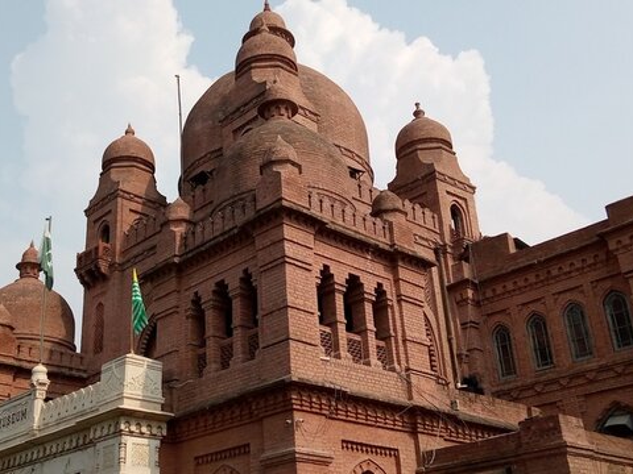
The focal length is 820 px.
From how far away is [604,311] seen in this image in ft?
72.2

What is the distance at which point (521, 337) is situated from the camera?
926 inches

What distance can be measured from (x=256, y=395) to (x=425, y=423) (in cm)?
401

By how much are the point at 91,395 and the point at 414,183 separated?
1387 cm

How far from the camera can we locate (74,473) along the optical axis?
16.5 meters

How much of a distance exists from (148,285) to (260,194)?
4969mm

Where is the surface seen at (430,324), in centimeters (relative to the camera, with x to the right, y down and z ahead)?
(310, 240, 2262)

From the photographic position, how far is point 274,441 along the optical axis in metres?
14.7

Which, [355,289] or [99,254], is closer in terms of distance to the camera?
[355,289]

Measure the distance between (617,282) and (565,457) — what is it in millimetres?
9159

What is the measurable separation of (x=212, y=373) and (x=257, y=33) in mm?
12936

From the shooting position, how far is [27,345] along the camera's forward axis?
2563 cm

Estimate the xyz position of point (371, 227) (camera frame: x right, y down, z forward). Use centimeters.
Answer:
(121, -22, 1838)

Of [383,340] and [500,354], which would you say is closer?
[383,340]

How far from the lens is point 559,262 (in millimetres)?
23149

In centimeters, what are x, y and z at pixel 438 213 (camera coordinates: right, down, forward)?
(374, -71, 2550)

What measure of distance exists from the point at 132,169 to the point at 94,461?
12.2 meters

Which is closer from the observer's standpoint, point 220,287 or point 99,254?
point 220,287

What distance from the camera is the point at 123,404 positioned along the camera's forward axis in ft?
51.0

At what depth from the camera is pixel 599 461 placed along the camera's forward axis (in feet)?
48.5

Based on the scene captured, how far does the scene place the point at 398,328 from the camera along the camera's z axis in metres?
17.9
